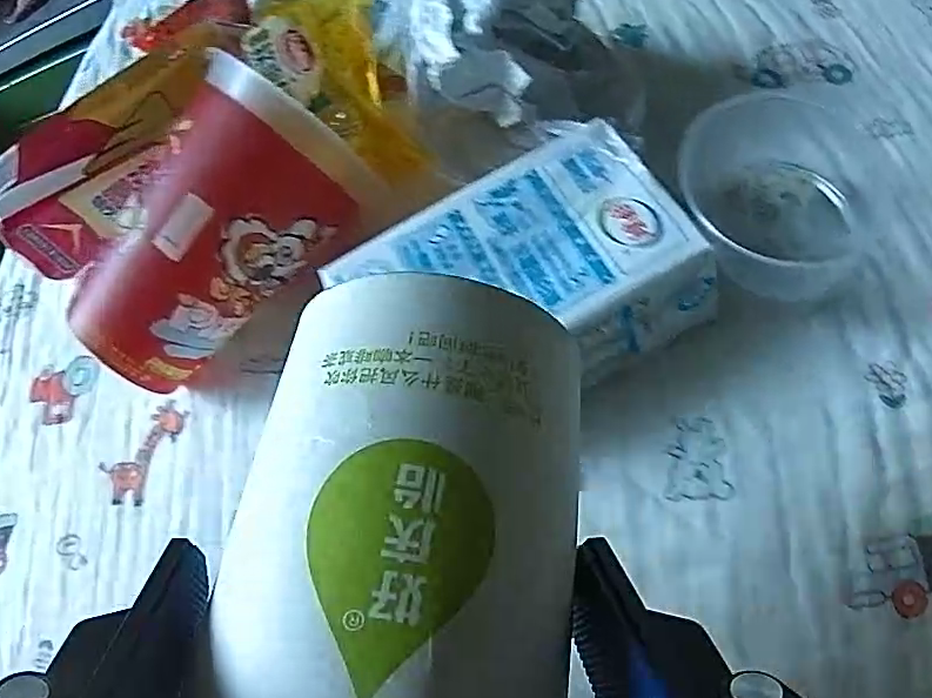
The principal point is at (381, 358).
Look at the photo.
Q1. Using the camera axes x right, y down, z forward, what are the x, y, z coordinates of the green logo in inches?
A1. (0.1, 0.8, 3.6)

